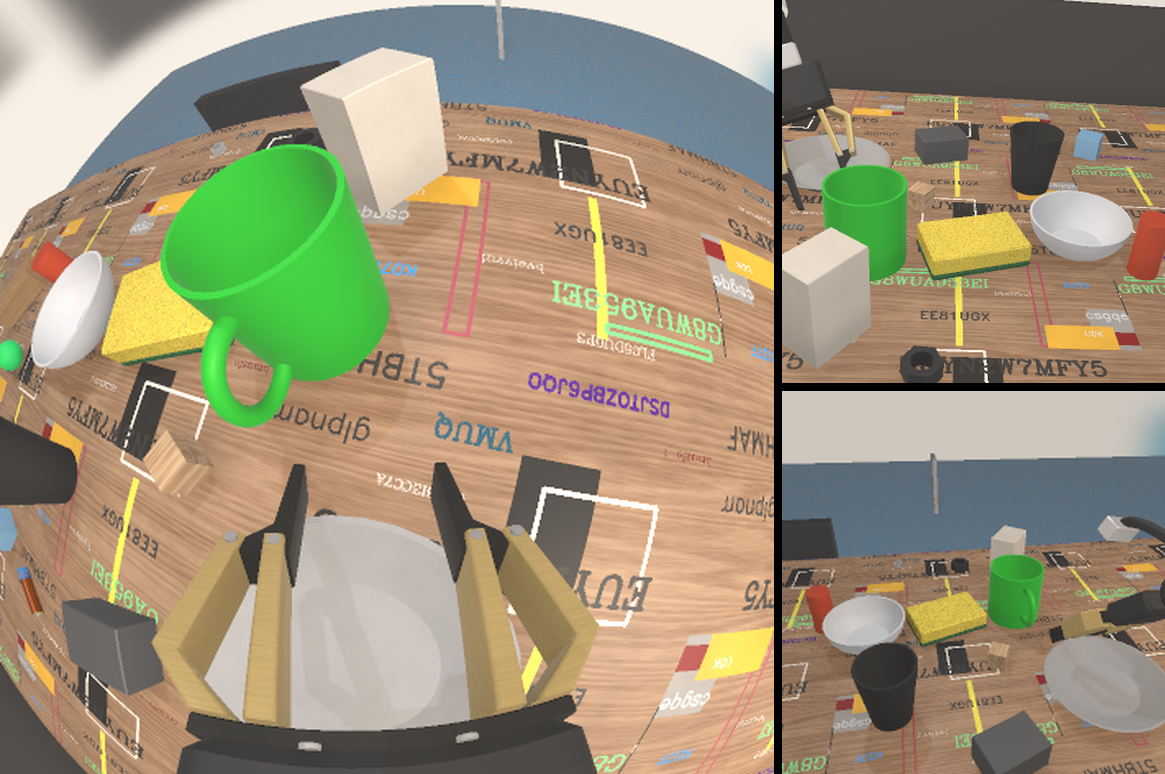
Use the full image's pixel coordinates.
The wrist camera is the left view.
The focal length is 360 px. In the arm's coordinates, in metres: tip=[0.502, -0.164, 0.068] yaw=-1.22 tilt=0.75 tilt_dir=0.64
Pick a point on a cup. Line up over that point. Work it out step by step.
Cup: at (20, 466)
Where the gripper would land if lowered vertically: (377, 483)
Offset right in the image ~ -0.244 m
Offset up in the image ~ -0.009 m, after correcting for the viewing angle (in raw pixels, the point is above the landing spot)
Image right, in the arm's axes = (cos(yaw), sin(yaw)) = (cos(-1.22), sin(-1.22)) = (0.344, -0.939)
Image up, in the arm's axes = (-sin(yaw), cos(yaw)) = (0.939, 0.344)
Move = offset right * image right + offset up * image up = -0.244 * (0.344, -0.939) + (-0.009) * (0.939, 0.344) = (-0.092, 0.226) m
New position = tip + move = (0.502, -0.164) + (-0.092, 0.226) = (0.410, 0.062) m
Distance to move = sqrt((-0.092)**2 + 0.226**2) = 0.244 m
Already lined up (within 0.02 m)? 0.244 >= 0.02, so no
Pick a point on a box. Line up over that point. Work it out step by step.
Box: at (380, 123)
Where the gripper would land if lowered vertically: (377, 483)
Offset right in the image ~ 0.023 m
Offset up in the image ~ 0.181 m
Image right, in the arm's axes = (cos(yaw), sin(yaw)) = (cos(-1.22), sin(-1.22)) = (0.344, -0.939)
Image up, in the arm's axes = (-sin(yaw), cos(yaw)) = (0.939, 0.344)
Move = offset right * image right + offset up * image up = 0.023 * (0.344, -0.939) + 0.181 * (0.939, 0.344) = (0.178, 0.041) m
New position = tip + move = (0.502, -0.164) + (0.178, 0.041) = (0.680, -0.123) m
Distance to move = sqrt(0.178**2 + 0.041**2) = 0.183 m
Already lined up (within 0.02 m)? 0.183 >= 0.02, so no
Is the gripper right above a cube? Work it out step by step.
Cube: at (178, 463)
Where the gripper would land if lowered vertically: (377, 483)
Offset right in the image ~ -0.104 m
Offset up in the image ~ 0.007 m
Image right, in the arm's axes = (cos(yaw), sin(yaw)) = (cos(-1.22), sin(-1.22)) = (0.344, -0.939)
Image up, in the arm's axes = (-sin(yaw), cos(yaw)) = (0.939, 0.344)
Move = offset right * image right + offset up * image up = -0.104 * (0.344, -0.939) + 0.007 * (0.939, 0.344) = (-0.029, 0.100) m
New position = tip + move = (0.502, -0.164) + (-0.029, 0.100) = (0.473, -0.064) m
Distance to move = sqrt((-0.029)**2 + 0.100**2) = 0.104 m
Lined up (within 0.02 m)? 0.104 >= 0.02, so no
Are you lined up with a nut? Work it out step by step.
Nut: at (305, 137)
Where the gripper would land if lowered vertically: (377, 483)
Offset right in the image ~ -0.051 m
Offset up in the image ~ 0.284 m
Image right, in the arm's axes = (cos(yaw), sin(yaw)) = (cos(-1.22), sin(-1.22)) = (0.344, -0.939)
Image up, in the arm's axes = (-sin(yaw), cos(yaw)) = (0.939, 0.344)
Move = offset right * image right + offset up * image up = -0.051 * (0.344, -0.939) + 0.284 * (0.939, 0.344) = (0.249, 0.146) m
New position = tip + move = (0.502, -0.164) + (0.249, 0.146) = (0.751, -0.018) m
Distance to move = sqrt(0.249**2 + 0.146**2) = 0.289 m
Lined up (within 0.02 m)? 0.289 >= 0.02, so no
